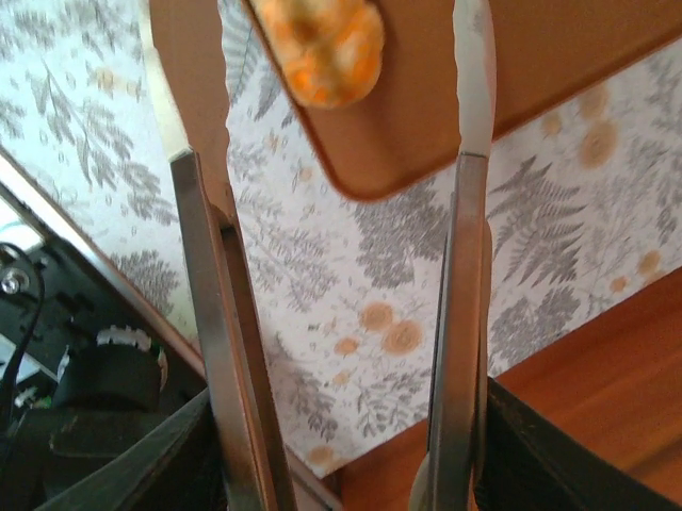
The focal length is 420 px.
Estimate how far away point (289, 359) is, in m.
0.362
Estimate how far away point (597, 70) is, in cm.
31.2
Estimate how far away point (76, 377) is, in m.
0.253
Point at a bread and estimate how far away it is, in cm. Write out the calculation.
Location: (325, 49)
Opposite edges: (273, 55), (382, 55)
Span in the image = 382 − 273 = 109 px
Real span ≈ 5.9 cm
Depth = focal length × real span / span in the image = 420 × 5.9 / 109 = 22.7 cm
